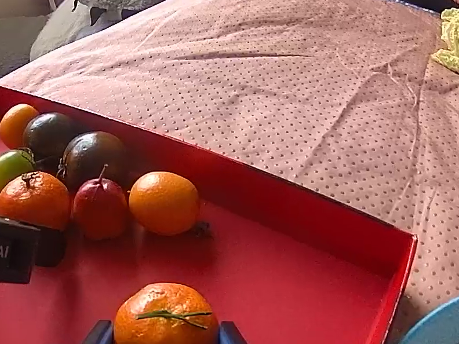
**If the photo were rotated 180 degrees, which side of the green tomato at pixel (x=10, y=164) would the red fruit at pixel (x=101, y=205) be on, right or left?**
left

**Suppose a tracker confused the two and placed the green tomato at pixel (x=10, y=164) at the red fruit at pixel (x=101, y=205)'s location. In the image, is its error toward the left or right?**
right

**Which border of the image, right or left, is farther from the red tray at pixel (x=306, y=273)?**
left

